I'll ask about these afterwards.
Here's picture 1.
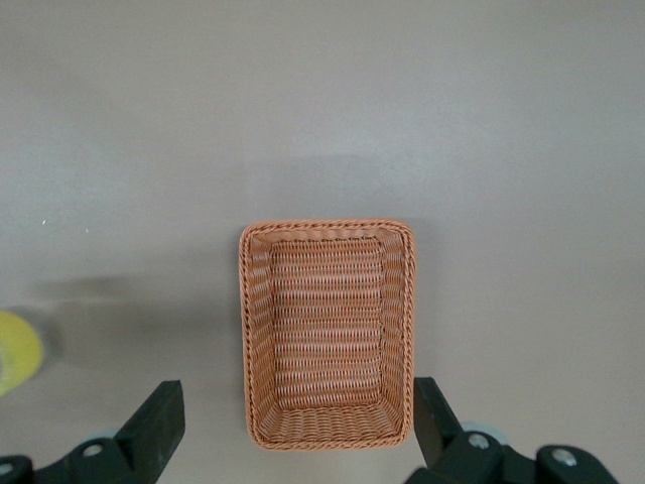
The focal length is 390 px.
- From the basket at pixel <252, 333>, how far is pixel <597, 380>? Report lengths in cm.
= 55.6
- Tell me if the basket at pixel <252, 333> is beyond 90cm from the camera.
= nope
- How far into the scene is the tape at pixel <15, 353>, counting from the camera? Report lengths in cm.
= 55.2
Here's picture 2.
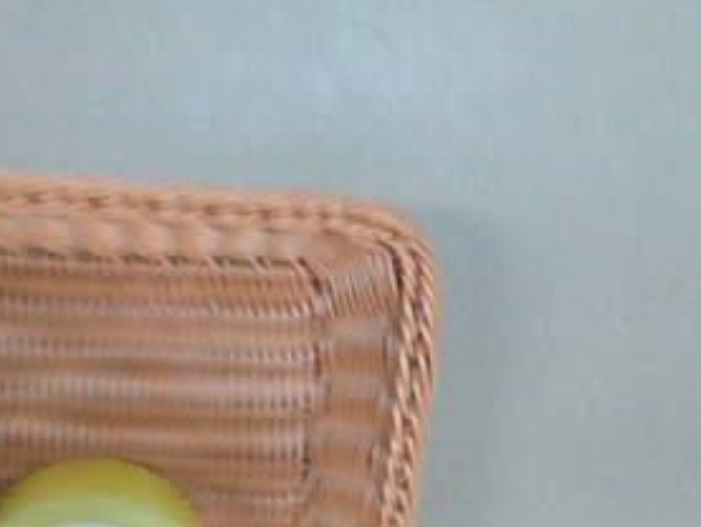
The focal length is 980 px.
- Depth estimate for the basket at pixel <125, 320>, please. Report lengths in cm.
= 43.0
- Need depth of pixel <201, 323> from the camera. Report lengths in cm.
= 43.7
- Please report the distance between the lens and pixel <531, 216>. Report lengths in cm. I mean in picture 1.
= 59.0
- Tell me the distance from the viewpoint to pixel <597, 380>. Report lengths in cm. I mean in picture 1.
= 62.4
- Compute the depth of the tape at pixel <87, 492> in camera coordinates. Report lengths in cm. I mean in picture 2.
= 39.9
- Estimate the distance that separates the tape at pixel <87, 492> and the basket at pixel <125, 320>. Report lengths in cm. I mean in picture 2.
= 7.8
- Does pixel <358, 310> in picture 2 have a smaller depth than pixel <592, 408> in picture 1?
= yep
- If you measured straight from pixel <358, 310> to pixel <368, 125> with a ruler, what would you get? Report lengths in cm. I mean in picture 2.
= 8.4
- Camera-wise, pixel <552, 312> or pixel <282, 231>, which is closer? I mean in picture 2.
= pixel <282, 231>
